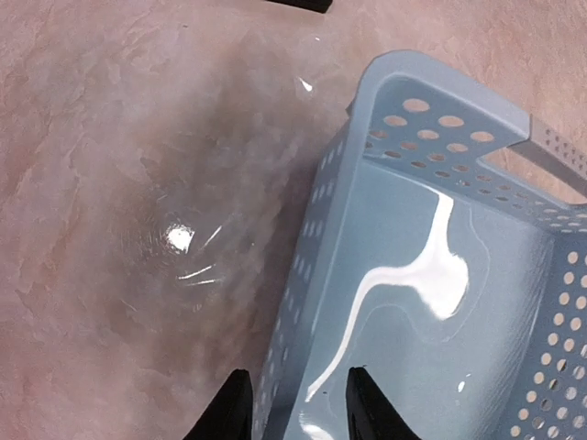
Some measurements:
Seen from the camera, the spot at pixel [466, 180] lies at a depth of 0.14m.
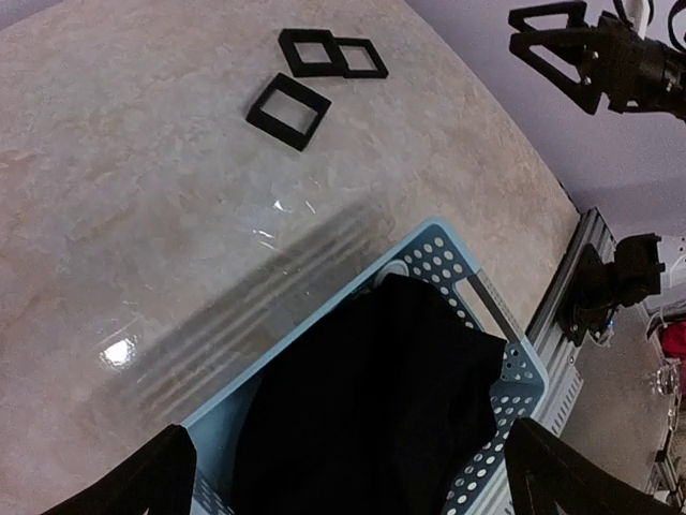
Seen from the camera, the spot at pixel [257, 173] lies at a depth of 0.35m.
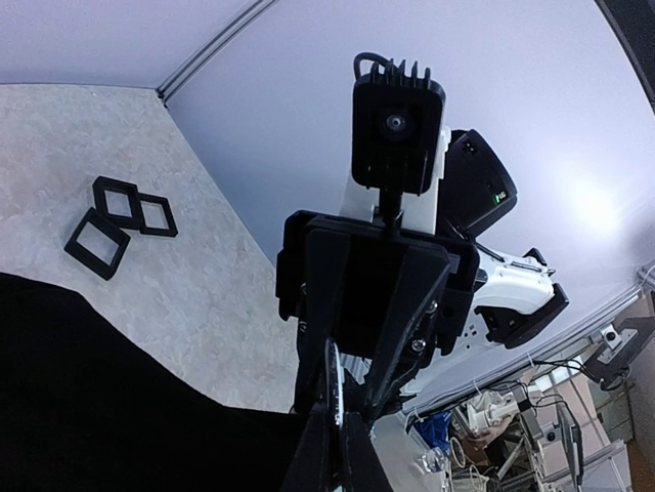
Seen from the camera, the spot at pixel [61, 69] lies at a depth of 0.43m.
